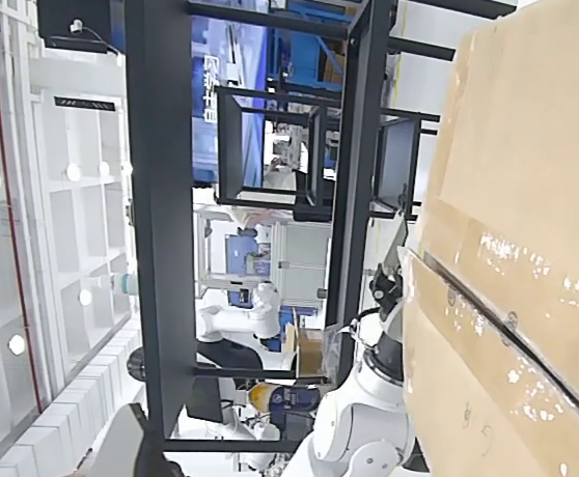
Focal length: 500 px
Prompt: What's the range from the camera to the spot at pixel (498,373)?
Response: ~0.188m

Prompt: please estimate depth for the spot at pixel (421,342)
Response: ~0.306m

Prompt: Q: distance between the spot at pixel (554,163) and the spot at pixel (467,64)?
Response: ~0.136m

